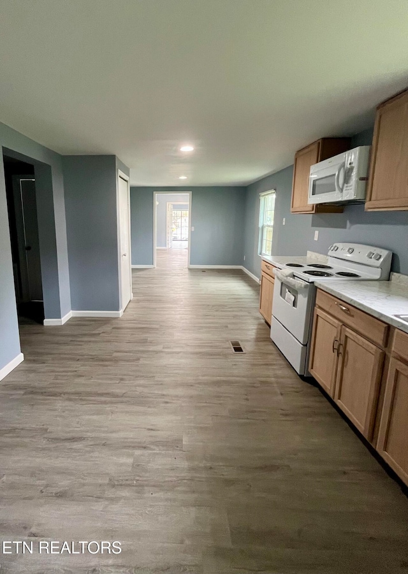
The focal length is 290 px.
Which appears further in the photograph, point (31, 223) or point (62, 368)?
point (31, 223)

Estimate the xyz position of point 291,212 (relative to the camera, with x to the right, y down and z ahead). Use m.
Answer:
(1.19, -1.01, 3.96)

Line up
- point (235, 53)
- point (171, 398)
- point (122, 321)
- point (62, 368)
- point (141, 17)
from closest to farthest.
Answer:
1. point (141, 17)
2. point (235, 53)
3. point (171, 398)
4. point (62, 368)
5. point (122, 321)

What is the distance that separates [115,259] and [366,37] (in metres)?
3.59

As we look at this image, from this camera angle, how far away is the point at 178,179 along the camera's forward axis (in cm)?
678

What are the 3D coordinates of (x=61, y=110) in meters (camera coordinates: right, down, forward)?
(-1.13, -1.40, 2.31)

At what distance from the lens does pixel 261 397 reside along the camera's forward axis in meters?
2.45

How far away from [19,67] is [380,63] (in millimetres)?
2027

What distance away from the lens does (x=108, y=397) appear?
2412 mm

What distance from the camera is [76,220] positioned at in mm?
4117

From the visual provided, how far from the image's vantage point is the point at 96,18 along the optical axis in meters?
1.27

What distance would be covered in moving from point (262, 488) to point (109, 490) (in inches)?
32.5

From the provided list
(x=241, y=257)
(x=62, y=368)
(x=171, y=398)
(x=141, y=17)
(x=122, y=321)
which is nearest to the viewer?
(x=141, y=17)

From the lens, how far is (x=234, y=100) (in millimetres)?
2084

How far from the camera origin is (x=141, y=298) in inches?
214

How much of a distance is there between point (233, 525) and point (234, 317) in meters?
3.17

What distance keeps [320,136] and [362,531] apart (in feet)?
10.4

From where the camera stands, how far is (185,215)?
15.9 meters

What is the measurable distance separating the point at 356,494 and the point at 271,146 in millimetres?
3305

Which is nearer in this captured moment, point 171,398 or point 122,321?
point 171,398

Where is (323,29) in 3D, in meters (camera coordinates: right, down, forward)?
(0.55, -1.18, 1.34)

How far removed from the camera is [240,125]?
2643mm
